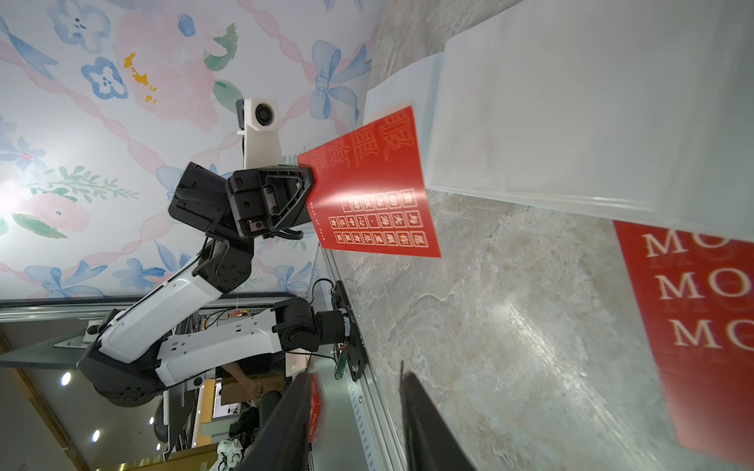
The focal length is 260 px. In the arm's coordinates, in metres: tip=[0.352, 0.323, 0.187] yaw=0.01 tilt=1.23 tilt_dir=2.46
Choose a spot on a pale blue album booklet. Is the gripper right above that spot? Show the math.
Pale blue album booklet: at (571, 122)
Spot straight below the gripper: (611, 345)
Error right in the picture ≈ -0.002 m
Error up in the picture ≈ 0.143 m
Picture right, in the arm's axes = (cos(yaw), sin(yaw)) = (cos(0.01), sin(0.01)) = (1.000, 0.010)
Picture up, in the arm's axes = (-sin(yaw), cos(yaw)) = (-0.010, 1.000)
Move = error right × picture right + error up × picture up = -0.002 × (1.000, 0.010) + 0.143 × (-0.010, 1.000) = (-0.003, 0.143) m
New position = tip + move = (0.352, 0.323) + (-0.003, 0.143) = (0.349, 0.466) m
Distance to move = √((-0.003)² + 0.143²) = 0.143 m
Lined up (within 0.02 m)? 0.143 ≥ 0.02, so no
